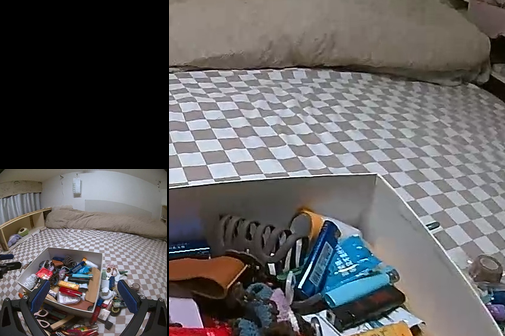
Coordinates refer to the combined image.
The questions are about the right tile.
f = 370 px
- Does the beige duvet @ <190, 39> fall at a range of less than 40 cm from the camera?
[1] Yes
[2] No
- 2
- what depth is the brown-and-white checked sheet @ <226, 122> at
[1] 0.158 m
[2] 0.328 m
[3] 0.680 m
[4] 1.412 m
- 3
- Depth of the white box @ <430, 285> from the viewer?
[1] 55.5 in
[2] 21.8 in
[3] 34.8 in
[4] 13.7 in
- 4
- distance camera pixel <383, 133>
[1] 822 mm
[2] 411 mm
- 1
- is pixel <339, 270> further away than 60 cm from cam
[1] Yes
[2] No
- 2
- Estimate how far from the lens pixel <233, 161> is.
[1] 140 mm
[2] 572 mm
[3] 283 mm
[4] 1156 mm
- 2
